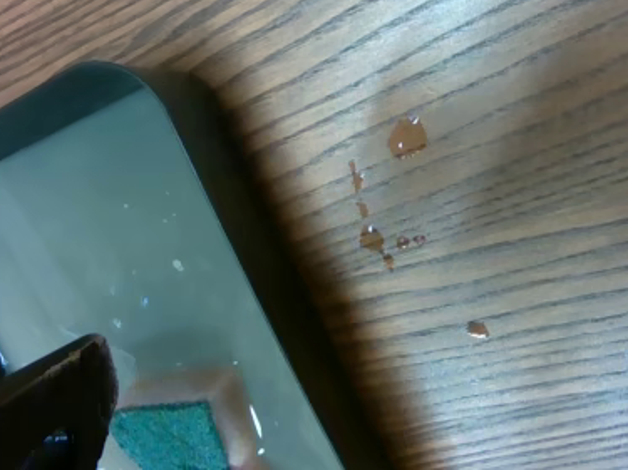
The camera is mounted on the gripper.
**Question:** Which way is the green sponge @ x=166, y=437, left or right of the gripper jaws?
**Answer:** Easy: left.

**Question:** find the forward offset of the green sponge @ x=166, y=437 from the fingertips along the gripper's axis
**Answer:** 8.1 centimeters ahead.

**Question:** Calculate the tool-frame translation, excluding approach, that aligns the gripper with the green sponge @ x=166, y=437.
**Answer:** Move the gripper 8.4 centimeters left and 12.0 centimeters down.

